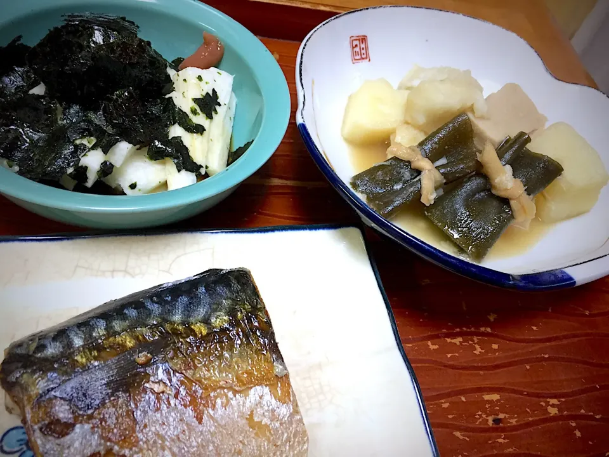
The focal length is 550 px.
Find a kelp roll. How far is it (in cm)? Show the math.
Position in the image: (486, 207)
Opposite edges: (448, 235), (541, 154)
Apparent size = sqrt((541 - 448)^2 + (235 - 154)^2) = 123 px
Physical size ≈ 4.6 cm
Depth = focal length * physical size / apparent size = 550 * 4.6 / 123 = 20.6 cm
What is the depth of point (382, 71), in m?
0.257
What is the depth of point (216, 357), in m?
0.145
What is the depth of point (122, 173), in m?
0.181
